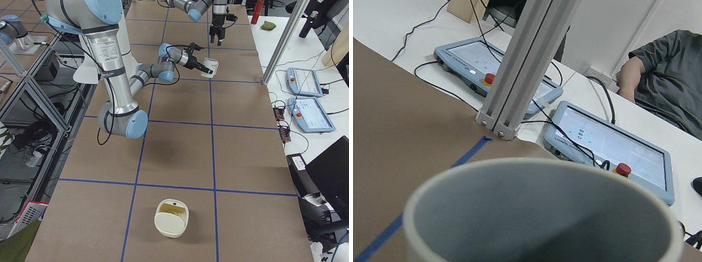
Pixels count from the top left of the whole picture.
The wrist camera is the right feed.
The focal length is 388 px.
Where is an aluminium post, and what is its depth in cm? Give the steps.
Position in the image: (545, 28)
Edges: (522, 15), (564, 35)
Size in the image = √((564 - 522)² + (35 - 15)²) = 47 px
Actual size ≈ 6.3 cm
Distance = focal length · actual size / size in the image = 388 · 6.3 / 47 = 52.0 cm
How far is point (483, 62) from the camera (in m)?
0.992
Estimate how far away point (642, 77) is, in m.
1.734
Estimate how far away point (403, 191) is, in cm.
46.1
